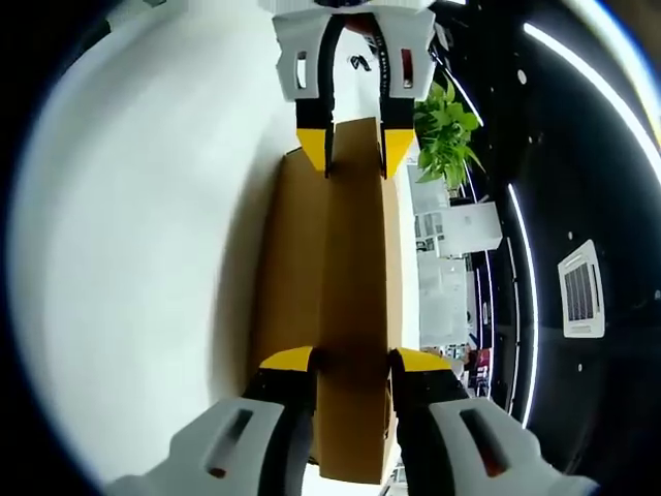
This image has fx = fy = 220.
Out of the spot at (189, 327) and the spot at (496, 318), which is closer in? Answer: the spot at (189, 327)
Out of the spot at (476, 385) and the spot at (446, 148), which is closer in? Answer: the spot at (446, 148)
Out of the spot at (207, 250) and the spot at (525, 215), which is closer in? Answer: the spot at (207, 250)
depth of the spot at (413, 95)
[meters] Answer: about 0.115 metres
